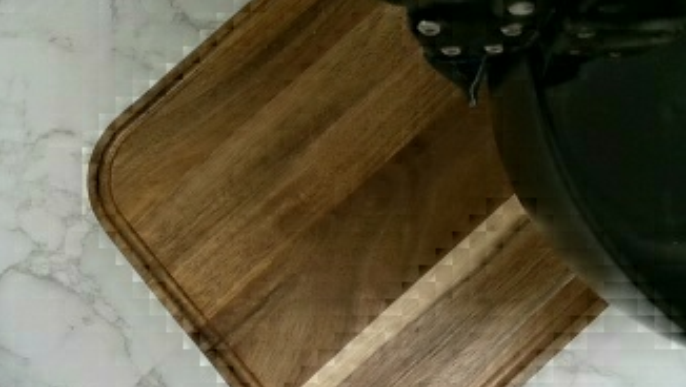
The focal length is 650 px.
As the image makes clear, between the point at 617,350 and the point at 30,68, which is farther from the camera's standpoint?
the point at 30,68

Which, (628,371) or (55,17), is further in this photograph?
(55,17)

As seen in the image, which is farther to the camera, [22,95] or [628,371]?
[22,95]

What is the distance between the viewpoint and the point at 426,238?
1.413 feet

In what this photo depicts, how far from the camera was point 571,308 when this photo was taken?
16.14 inches

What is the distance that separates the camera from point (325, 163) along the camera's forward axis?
0.451 metres

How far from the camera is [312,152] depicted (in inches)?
17.88

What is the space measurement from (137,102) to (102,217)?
87 mm

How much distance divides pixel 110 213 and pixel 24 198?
66 mm

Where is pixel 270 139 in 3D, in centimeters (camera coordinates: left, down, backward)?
(5.1, -3.8, -46.0)

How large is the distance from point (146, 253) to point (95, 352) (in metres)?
0.073

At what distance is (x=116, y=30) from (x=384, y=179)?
230 millimetres

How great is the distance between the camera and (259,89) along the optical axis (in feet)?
1.538

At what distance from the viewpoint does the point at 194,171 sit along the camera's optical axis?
46.1 cm

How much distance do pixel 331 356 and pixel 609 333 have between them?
0.179 metres

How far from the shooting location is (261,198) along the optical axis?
17.76 inches

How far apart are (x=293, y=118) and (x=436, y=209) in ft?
0.393

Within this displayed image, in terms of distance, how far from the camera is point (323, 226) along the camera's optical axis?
44.1 cm

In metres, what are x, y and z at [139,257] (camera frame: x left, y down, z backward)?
(0.140, 0.044, -0.454)

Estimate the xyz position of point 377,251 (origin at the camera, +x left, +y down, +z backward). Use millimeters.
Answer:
(-23, 39, -433)

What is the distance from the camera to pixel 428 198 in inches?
17.18
